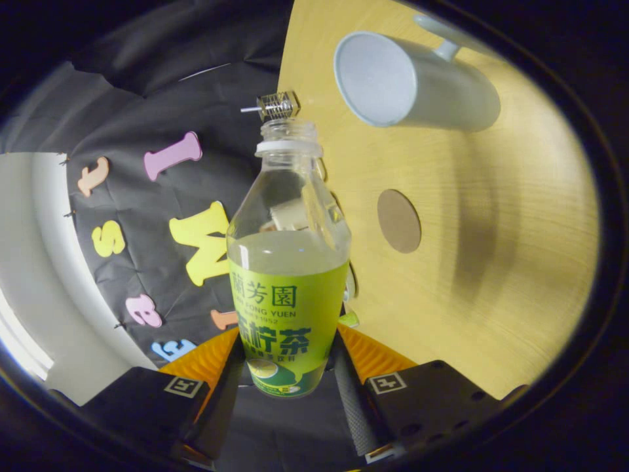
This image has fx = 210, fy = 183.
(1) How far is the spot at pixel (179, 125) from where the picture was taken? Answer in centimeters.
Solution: 68.7 cm from the camera.
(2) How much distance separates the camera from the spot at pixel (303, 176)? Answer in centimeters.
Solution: Looks like 8.9 cm.
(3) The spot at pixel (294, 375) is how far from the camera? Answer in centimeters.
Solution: I'd estimate 9.4 cm.
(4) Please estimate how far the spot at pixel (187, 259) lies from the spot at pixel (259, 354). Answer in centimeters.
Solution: Around 92.6 cm, point to point.
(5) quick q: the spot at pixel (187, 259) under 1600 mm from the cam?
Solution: Yes
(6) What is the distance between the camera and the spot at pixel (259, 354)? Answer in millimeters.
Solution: It's 89 mm away.
